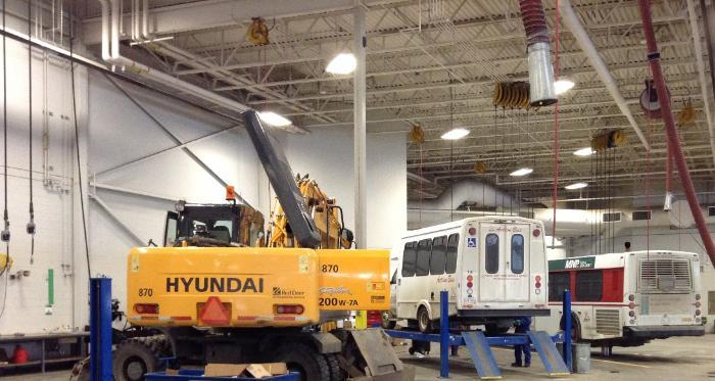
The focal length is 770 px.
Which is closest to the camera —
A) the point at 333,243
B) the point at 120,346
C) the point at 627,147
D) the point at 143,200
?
the point at 120,346

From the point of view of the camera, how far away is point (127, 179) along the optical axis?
64.4 feet

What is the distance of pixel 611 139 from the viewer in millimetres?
25500

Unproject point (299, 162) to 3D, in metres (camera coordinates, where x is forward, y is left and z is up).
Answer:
(26.16, 1.97, 0.94)

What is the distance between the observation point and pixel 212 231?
12.8 meters

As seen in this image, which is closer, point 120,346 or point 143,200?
point 120,346

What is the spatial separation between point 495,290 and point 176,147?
10.7 metres

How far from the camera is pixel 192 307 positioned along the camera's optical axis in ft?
31.8

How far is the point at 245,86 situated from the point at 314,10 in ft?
21.6

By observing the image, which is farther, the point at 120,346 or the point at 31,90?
the point at 31,90

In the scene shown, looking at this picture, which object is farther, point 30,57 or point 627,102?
point 627,102

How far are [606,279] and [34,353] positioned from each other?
13.5 metres

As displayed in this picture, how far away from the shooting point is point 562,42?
19.3 metres

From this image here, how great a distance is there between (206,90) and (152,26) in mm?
4136

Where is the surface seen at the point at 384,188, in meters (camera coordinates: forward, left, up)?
(27.38, -0.97, 0.07)

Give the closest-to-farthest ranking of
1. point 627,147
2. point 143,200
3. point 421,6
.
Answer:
1. point 421,6
2. point 143,200
3. point 627,147

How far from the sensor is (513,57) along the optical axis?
2009cm

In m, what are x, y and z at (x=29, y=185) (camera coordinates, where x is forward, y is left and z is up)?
(16.41, 7.04, 0.11)

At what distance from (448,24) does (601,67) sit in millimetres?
3900

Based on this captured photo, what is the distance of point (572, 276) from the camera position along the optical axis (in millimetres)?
20953

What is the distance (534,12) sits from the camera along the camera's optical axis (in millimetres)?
5797

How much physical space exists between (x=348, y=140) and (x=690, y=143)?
45.8ft

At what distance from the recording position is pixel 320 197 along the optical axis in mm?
13953
